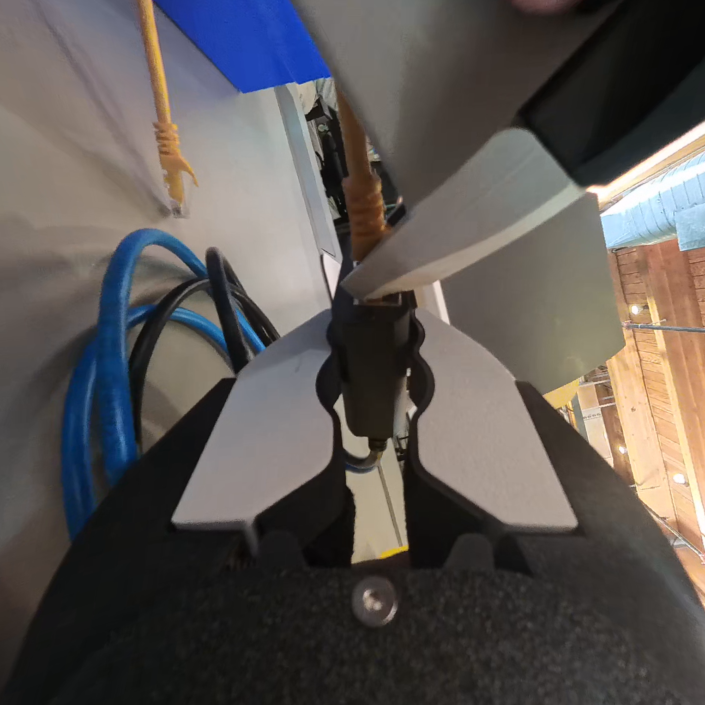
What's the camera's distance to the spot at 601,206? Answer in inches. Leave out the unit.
151
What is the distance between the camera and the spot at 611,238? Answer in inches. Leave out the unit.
124
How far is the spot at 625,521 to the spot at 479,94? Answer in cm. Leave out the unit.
7
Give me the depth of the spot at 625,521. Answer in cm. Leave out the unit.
6
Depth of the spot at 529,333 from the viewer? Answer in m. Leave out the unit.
0.50
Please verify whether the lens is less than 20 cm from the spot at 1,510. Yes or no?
yes
